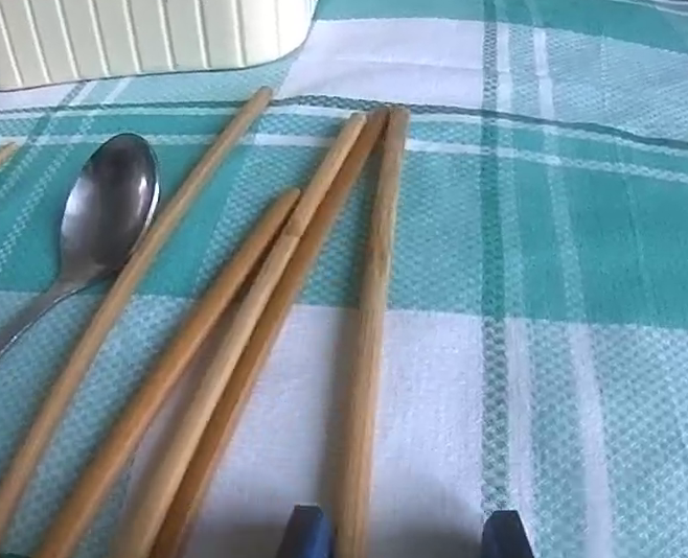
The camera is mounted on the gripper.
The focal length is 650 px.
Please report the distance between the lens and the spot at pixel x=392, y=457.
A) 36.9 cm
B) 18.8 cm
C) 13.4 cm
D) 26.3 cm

C)

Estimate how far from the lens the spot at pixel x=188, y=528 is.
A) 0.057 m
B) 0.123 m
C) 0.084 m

B)

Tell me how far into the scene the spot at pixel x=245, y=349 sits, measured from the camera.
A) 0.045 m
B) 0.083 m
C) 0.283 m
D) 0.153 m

D)

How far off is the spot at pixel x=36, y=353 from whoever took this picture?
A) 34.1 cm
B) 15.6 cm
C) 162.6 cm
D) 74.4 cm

B)

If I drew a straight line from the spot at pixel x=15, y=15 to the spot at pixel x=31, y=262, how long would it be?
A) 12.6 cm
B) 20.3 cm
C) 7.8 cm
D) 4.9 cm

A)

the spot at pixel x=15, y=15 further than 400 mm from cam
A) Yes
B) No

B)

